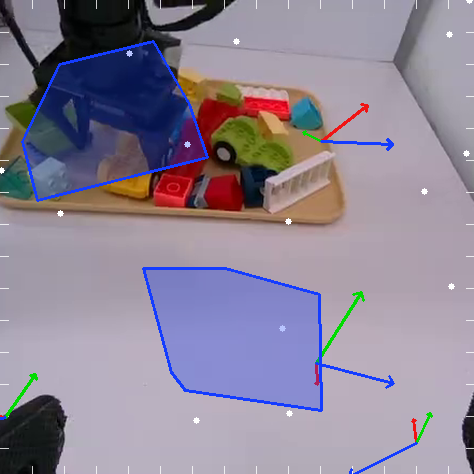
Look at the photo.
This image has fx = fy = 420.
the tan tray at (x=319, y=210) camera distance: 18.9 inches.
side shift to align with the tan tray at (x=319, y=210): Right: 2.4 inches.
